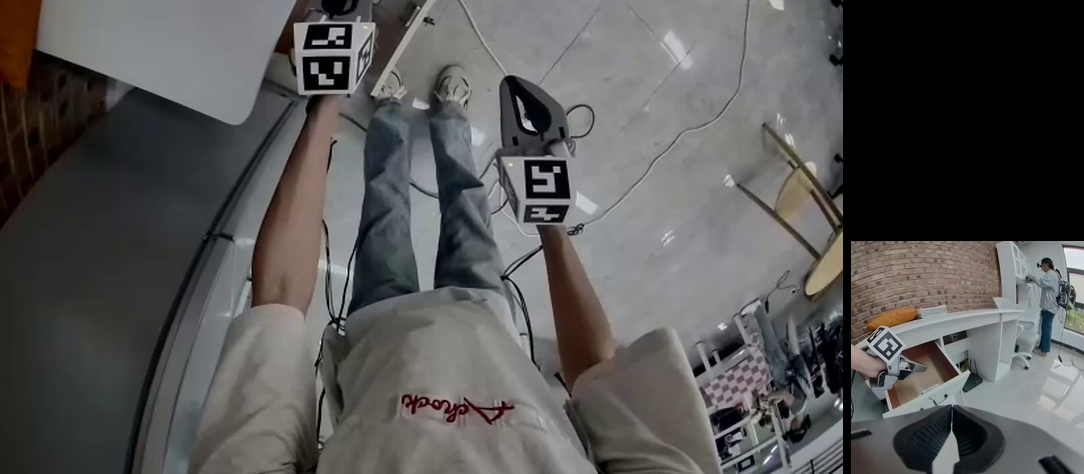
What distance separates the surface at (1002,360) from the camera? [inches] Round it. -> 47
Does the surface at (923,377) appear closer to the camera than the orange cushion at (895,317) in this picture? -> yes
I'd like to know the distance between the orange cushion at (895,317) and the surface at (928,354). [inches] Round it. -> 15
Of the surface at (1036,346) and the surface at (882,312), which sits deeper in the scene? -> surface at (1036,346)
